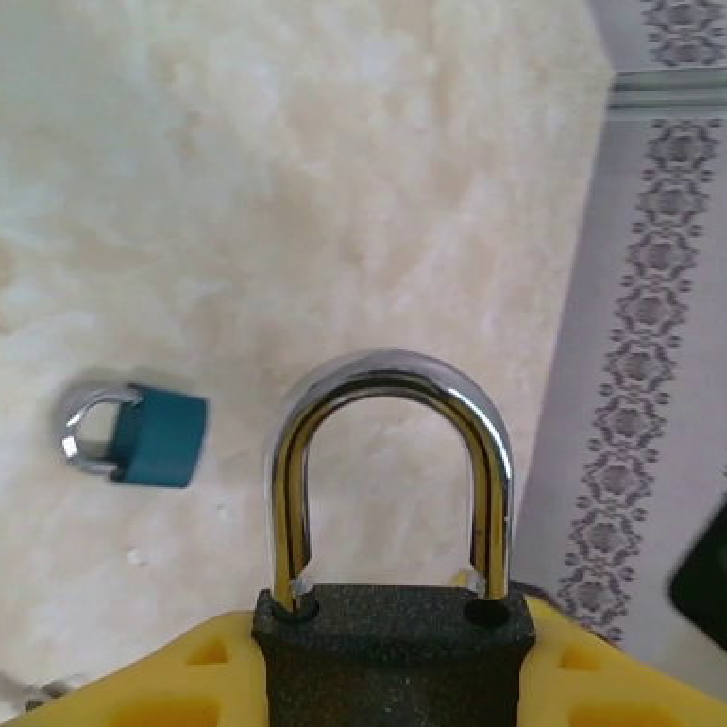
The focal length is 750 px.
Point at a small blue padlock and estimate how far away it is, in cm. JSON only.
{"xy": [153, 450], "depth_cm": 27.2}
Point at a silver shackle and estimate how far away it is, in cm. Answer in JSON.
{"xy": [371, 374], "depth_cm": 7.3}
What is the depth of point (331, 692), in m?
0.08
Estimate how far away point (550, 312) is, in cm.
70.5
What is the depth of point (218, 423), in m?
0.32
